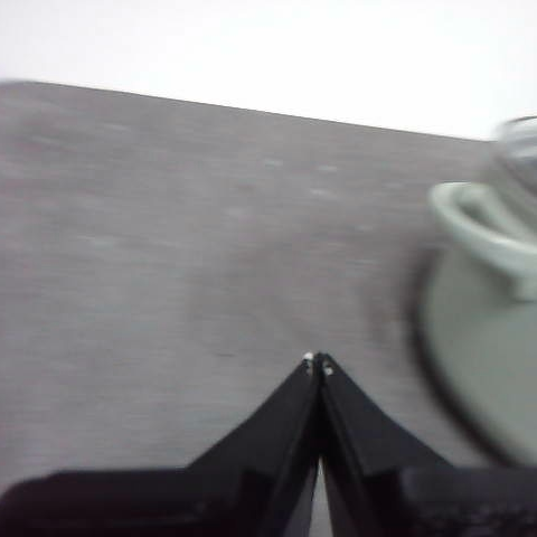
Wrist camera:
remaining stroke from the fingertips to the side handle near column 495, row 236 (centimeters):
9.0
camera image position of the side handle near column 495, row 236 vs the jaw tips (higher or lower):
higher
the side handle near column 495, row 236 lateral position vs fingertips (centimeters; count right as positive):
7.4
